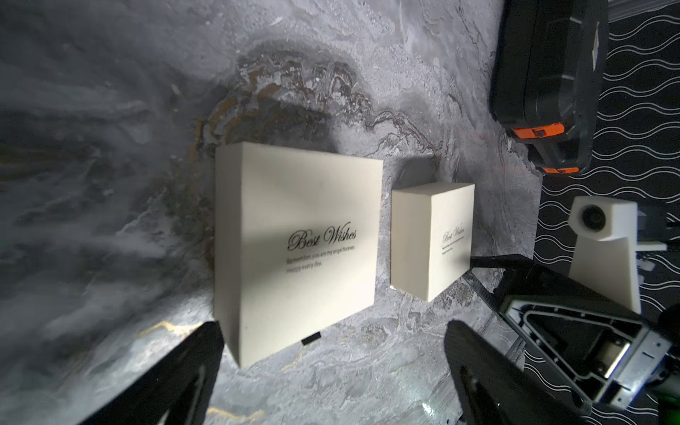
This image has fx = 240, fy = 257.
**Homework: given the wrist camera view, must the robot's hand move up or down to point directly at the cream cardboard jewelry box near <298, 201>?**
Up.

**What is the lateral distance, with direction, from the gripper tips to the cream cardboard jewelry box near <298, 201> (centimeters)?**
Left by 1.5 centimeters.

**With 1 centimeter more along my pointing direction, would I still be short of the cream cardboard jewelry box near <298, 201>?**
Yes.

